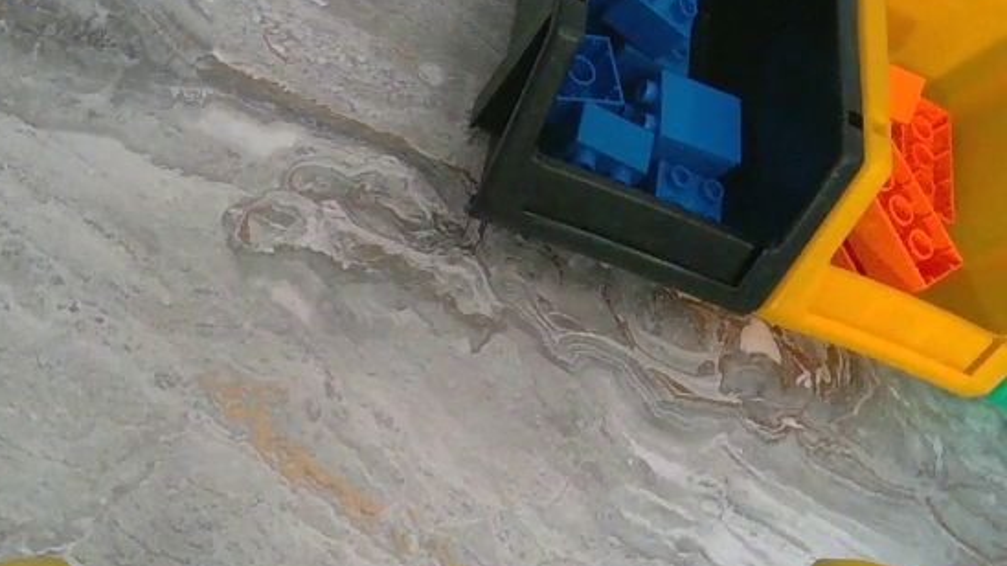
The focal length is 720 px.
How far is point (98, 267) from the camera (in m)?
0.23
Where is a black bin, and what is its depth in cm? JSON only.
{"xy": [776, 43], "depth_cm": 29.6}
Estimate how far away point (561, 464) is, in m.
0.26
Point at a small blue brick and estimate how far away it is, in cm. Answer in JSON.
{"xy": [612, 146], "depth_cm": 26.8}
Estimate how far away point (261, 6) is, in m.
0.28
